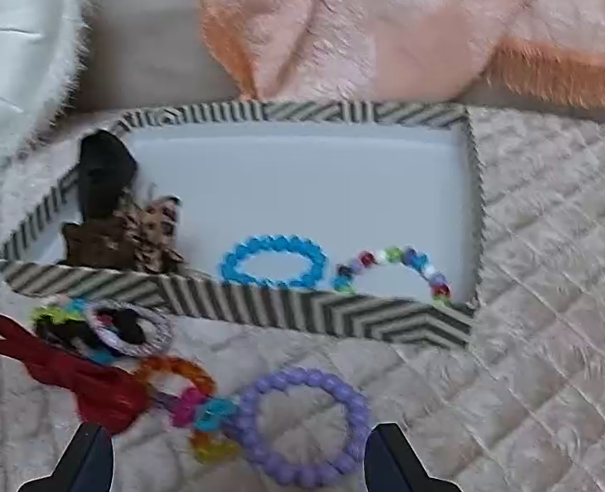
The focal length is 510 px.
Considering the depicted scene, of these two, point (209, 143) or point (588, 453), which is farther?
point (209, 143)

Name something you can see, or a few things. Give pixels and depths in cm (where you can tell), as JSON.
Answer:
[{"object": "lilac bead bracelet", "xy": [300, 428]}, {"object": "red ribbon bow", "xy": [70, 367], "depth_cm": 23.4}]

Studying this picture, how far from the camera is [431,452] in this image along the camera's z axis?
222mm

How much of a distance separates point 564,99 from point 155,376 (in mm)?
449

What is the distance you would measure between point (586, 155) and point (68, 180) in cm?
46.5

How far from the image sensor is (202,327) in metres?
0.300

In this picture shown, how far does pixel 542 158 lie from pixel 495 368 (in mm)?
238

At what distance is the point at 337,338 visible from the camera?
0.934ft

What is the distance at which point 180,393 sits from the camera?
25.9 centimetres

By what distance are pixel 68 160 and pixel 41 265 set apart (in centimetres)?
24.9

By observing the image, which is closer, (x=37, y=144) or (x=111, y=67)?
(x=37, y=144)

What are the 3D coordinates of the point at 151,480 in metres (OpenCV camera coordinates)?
(-0.072, 0.113, 0.219)

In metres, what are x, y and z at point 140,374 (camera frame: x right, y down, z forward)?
(-0.091, 0.072, 0.270)

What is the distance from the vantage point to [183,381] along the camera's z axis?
267 millimetres

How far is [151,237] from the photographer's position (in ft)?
1.024

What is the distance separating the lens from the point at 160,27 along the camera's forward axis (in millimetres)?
577

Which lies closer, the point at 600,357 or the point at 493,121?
the point at 600,357

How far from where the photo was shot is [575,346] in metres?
0.260
